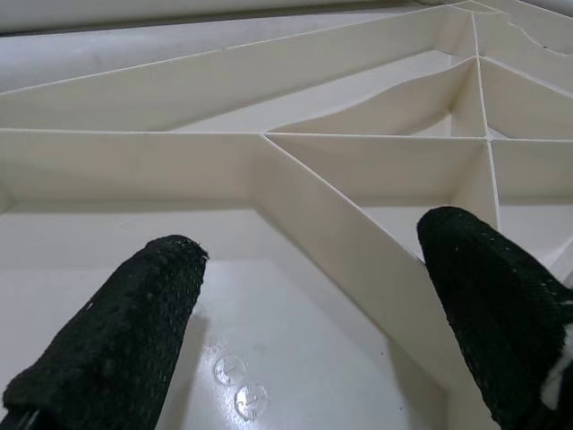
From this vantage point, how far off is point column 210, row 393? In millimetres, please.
Approximately 102 mm.

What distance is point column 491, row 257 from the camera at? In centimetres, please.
7.1 cm from the camera.

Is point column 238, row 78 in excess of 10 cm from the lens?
yes

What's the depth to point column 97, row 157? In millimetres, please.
Close to 131 mm.

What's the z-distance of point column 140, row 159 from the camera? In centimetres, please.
13.5 cm from the camera.

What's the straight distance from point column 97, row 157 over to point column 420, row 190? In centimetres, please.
Best guess: 13.0 cm.

